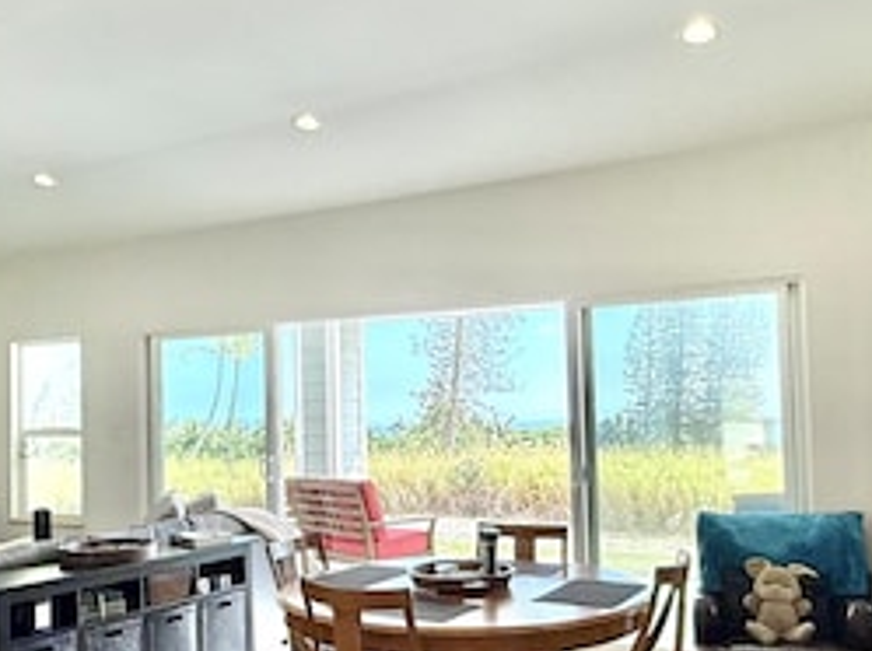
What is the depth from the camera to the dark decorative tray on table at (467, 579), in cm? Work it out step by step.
Edge pixels: (412, 579), (511, 577)
Real size across the view ≈ 36.7 cm
Size in the image = √((511 − 412)² + (579 − 577)²) = 99 px
Focal length ≈ 950 px
Distance from the camera = focal length × real size / size in the image = 950 × 36.7 / 99 = 352.2 cm
